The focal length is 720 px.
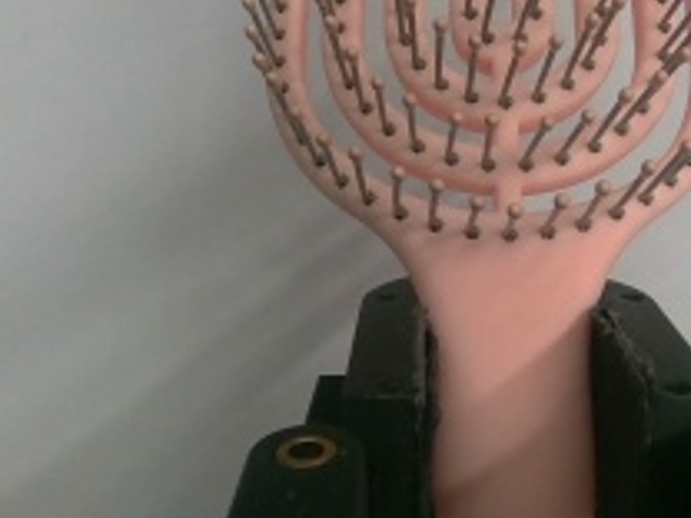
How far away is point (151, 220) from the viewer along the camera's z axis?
174 mm

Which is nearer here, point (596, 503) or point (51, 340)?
point (596, 503)

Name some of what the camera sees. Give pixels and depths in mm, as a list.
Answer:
- hairbrush [516, 144]: 83 mm

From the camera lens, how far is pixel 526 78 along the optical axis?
8.7 cm

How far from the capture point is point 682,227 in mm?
169

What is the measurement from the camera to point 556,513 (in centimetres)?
8.4

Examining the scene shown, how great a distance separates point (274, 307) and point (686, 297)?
0.316ft

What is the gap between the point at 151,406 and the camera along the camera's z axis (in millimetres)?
159

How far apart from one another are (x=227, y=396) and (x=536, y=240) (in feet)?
0.31

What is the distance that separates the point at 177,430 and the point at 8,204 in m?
0.07

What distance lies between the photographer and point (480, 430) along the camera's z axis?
0.09 meters

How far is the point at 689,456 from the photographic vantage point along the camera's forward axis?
70 millimetres

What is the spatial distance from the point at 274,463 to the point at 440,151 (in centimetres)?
4.0

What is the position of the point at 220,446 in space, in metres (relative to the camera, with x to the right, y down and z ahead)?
(-0.026, 0.040, 0.155)

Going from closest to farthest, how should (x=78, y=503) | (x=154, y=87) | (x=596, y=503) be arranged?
(x=596, y=503) → (x=78, y=503) → (x=154, y=87)

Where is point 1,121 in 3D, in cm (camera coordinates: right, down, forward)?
(-8.1, -3.3, 18.5)

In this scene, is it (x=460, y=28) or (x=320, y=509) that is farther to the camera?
(x=460, y=28)

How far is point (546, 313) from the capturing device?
8.7cm
